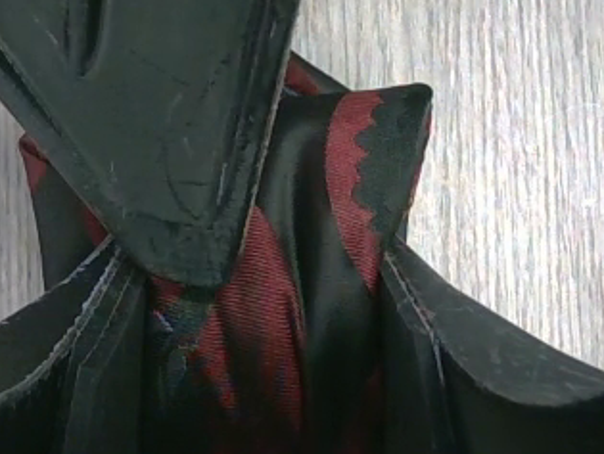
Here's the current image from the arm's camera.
[INFO] depth reading for the spot at (415, 90): 5.0 inches
[INFO] the spot at (434, 318) depth from viewpoint: 3.8 inches
[INFO] depth of the spot at (371, 8): 6.9 inches
[INFO] depth of the spot at (35, 403): 1.5 inches
[INFO] depth order the spot at (595, 290) vs the spot at (231, 31) - farther: the spot at (595, 290)
[INFO] the spot at (334, 184) camera depth: 4.6 inches
[INFO] dist the spot at (334, 184) to the spot at (35, 403): 3.3 inches
[INFO] range the spot at (415, 90) to the spot at (595, 290): 3.1 inches
